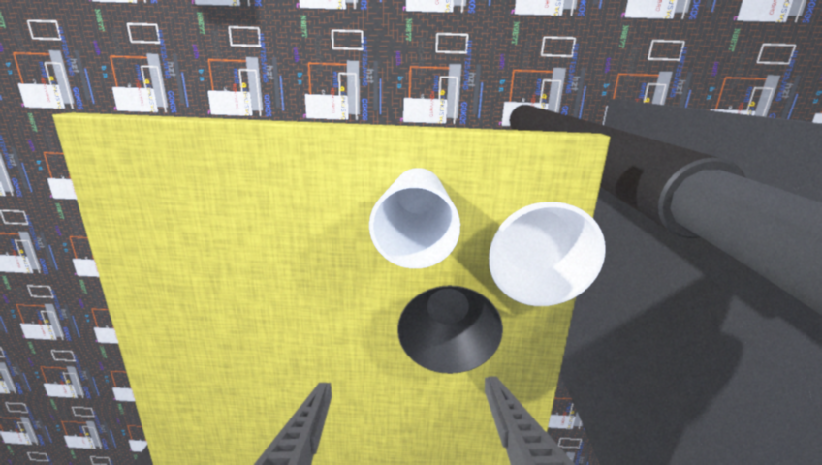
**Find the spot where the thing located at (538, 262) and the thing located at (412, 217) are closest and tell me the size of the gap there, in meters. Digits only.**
0.057

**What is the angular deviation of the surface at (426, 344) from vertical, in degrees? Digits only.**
32

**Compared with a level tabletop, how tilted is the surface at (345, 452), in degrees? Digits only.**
0

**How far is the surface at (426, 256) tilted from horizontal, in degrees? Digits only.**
84

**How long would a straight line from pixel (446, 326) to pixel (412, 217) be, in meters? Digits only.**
0.159

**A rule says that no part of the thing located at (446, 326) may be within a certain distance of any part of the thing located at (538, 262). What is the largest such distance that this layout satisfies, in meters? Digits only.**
0.018

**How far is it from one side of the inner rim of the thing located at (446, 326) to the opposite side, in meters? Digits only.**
0.118

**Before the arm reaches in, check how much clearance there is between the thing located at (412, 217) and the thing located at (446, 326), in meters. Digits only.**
0.061

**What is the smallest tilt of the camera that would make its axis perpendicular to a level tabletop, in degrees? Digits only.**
22

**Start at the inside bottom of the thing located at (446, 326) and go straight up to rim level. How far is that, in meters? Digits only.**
0.053

